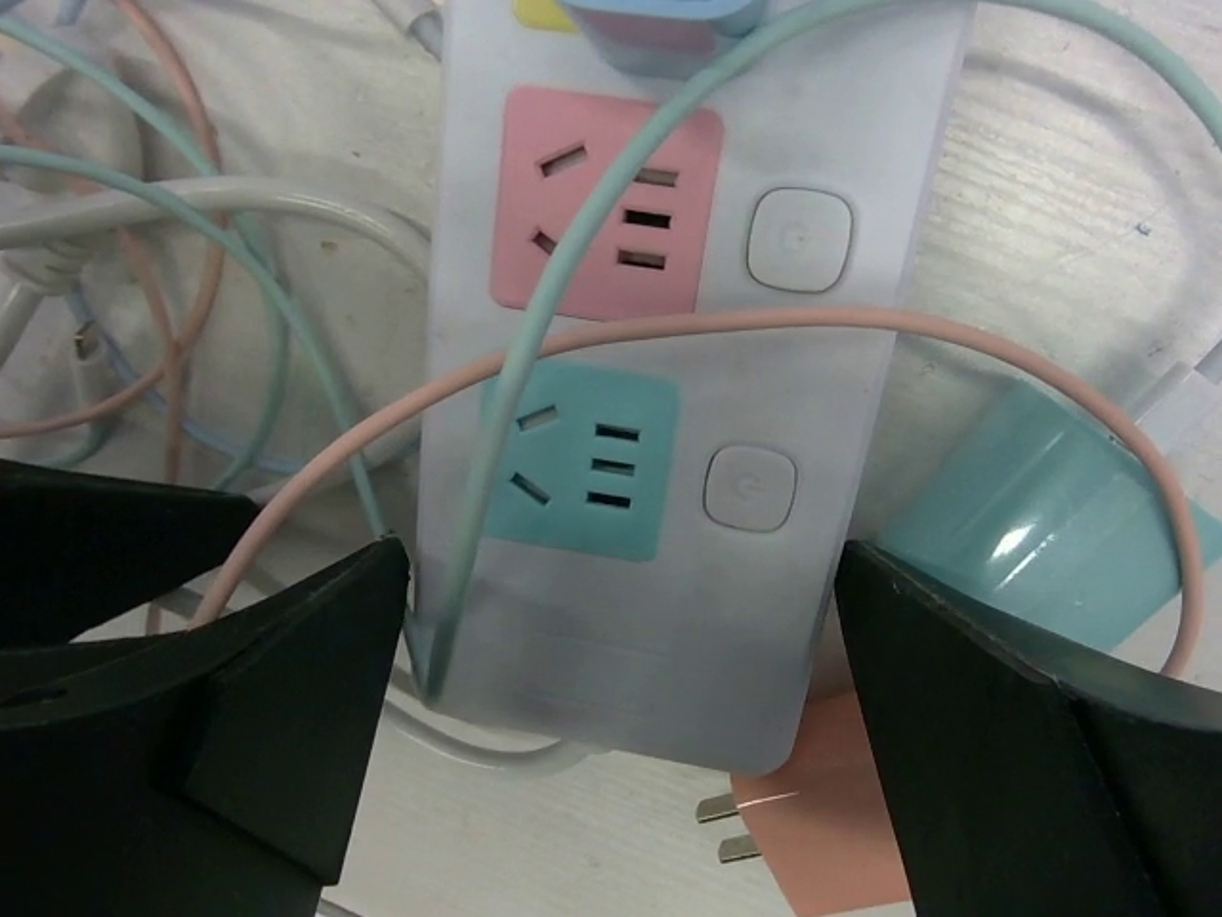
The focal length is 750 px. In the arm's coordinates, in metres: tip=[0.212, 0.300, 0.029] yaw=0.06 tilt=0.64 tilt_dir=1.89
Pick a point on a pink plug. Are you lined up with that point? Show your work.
Pink plug: at (850, 872)
Where the gripper would land if lowered straight down: (619, 560)
Error right in the picture ≈ 0.050 m
Error up in the picture ≈ -0.067 m
Picture right, in the arm's axes = (cos(yaw), sin(yaw)) = (cos(0.06), sin(0.06)) = (0.998, 0.060)
Picture up, in the arm's axes = (-sin(yaw), cos(yaw)) = (-0.060, 0.998)
Move = error right · picture right + error up · picture up = 0.050 · (0.998, 0.060) + (-0.067) · (-0.060, 0.998) = (0.054, -0.064) m
New position = tip + move = (0.212, 0.300) + (0.054, -0.064) = (0.266, 0.236) m
Length of the move = √(0.054² + (-0.064)²) = 0.084 m
Lined up (within 0.02 m)? 0.084 ≥ 0.02, so no
